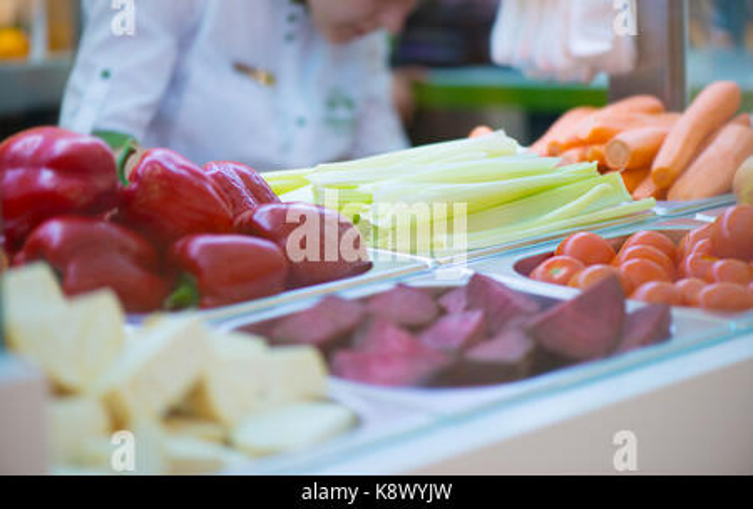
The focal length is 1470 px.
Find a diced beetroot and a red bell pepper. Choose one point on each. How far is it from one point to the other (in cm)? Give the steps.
Diced beetroot: pixel (389, 367), depth ≈ 75.6 cm
Red bell pepper: pixel (99, 260), depth ≈ 81.6 cm
Difference in the image plane ≈ 16.9 cm
Depth difference = 81.6 − 75.6 = 6.0 cm
Distance = √(difference in the image plane² + depth difference²) = √(16.9² + 6.0²) = 17.9 cm
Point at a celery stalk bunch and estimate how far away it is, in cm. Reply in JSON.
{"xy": [459, 195], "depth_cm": 110.0}
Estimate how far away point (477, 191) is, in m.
1.110
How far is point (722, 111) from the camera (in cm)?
129.6
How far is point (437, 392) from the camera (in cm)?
74.9
